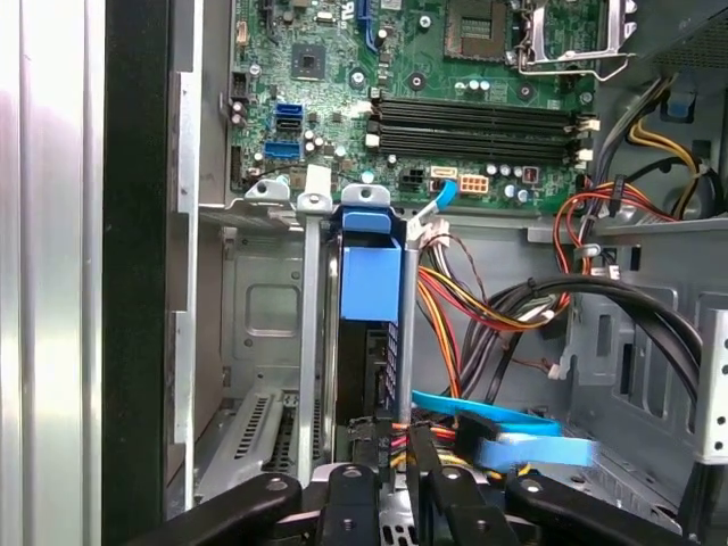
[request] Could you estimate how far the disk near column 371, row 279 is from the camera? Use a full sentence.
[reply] In this image, the depth of the disk near column 371, row 279 is roughly 0.162 m.
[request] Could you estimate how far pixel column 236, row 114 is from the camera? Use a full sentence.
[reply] In this image, the depth of pixel column 236, row 114 is roughly 0.281 m.
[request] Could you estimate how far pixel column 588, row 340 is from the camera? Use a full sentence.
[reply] In this image, the depth of pixel column 588, row 340 is roughly 0.276 m.
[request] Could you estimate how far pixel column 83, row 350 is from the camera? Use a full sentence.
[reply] In this image, the depth of pixel column 83, row 350 is roughly 0.306 m.
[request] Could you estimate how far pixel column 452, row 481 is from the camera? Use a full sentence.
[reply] In this image, the depth of pixel column 452, row 481 is roughly 0.109 m.
